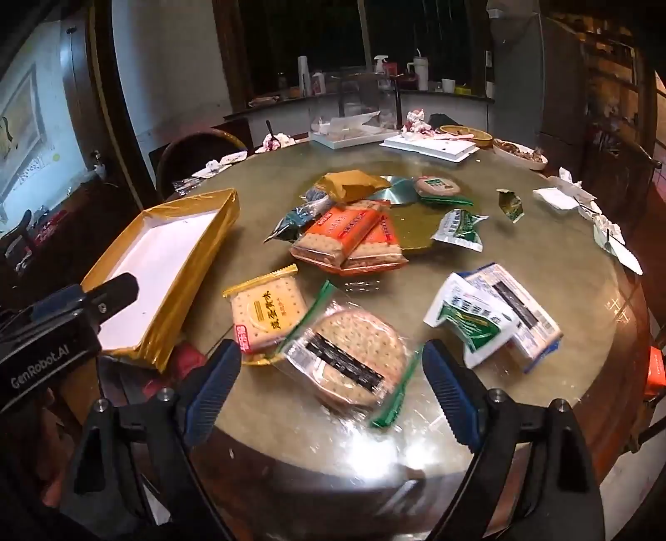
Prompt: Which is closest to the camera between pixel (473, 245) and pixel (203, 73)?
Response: pixel (473, 245)

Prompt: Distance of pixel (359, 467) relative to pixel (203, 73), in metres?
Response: 1.907 m

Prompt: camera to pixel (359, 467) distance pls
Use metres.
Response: 0.159 m

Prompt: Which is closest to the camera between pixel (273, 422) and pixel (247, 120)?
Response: pixel (273, 422)

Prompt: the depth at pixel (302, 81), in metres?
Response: 1.272 m

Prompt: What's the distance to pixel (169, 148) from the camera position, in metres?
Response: 1.357 m

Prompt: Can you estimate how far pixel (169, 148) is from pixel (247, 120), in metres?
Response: 0.589 m

